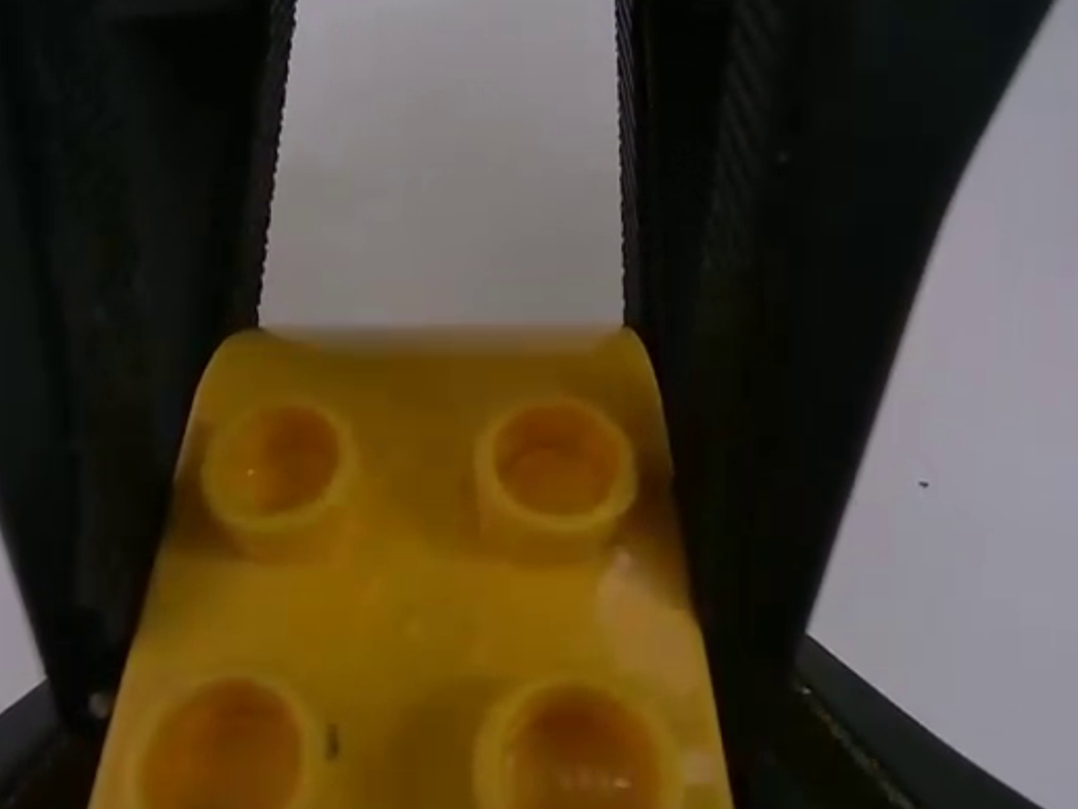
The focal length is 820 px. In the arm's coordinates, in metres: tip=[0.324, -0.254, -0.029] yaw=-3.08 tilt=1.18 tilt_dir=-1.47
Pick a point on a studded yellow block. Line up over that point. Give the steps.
Studded yellow block: pixel (424, 566)
Where the gripper would land: (443, 639)
Error right in the picture ≈ 0.003 m
Error up in the picture ≈ -0.012 m, after correcting for the viewing angle (in raw pixels, the point is above the landing spot)
Picture right, in the arm's axes = (cos(yaw), sin(yaw)) = (cos(-3.08), sin(-3.08)) = (-0.998, -0.062)
Picture up, in the arm's axes = (-sin(yaw), cos(yaw)) = (0.062, -0.998)
Move = error right × picture right + error up × picture up = 0.003 × (-0.998, -0.062) + (-0.012) × (0.062, -0.998) = (-0.004, 0.012) m
New position = tip + move = (0.324, -0.254) + (-0.004, 0.012) = (0.320, -0.242) m
Length of the move = √((-0.004)² + 0.012²) = 0.013 m
Lined up to begin with (within 0.02 m)? 0.013 < 0.02, so yes
